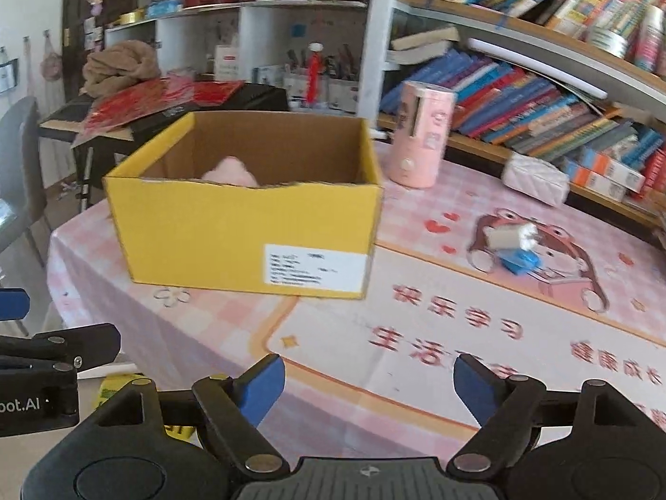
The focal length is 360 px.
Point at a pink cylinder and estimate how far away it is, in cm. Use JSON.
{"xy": [423, 133], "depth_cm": 49.0}
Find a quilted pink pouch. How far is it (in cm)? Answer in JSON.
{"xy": [535, 179], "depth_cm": 56.9}
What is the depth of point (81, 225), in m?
0.36
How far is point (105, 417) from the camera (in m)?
0.06
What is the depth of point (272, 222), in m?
0.27
